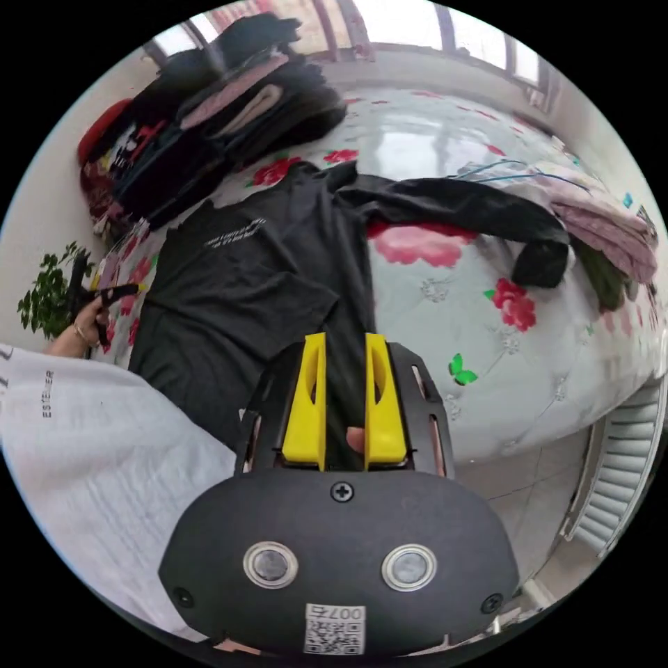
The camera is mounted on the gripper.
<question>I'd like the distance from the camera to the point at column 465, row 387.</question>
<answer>Around 0.182m.</answer>
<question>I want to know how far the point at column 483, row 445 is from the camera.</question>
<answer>0.165m.</answer>
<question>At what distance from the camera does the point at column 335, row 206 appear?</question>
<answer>Close to 0.263m.</answer>
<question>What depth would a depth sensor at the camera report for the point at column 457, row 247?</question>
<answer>It's about 0.223m away.</answer>
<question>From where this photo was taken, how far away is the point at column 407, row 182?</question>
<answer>It's about 0.246m away.</answer>
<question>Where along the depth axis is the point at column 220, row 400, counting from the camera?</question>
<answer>About 0.227m from the camera.</answer>
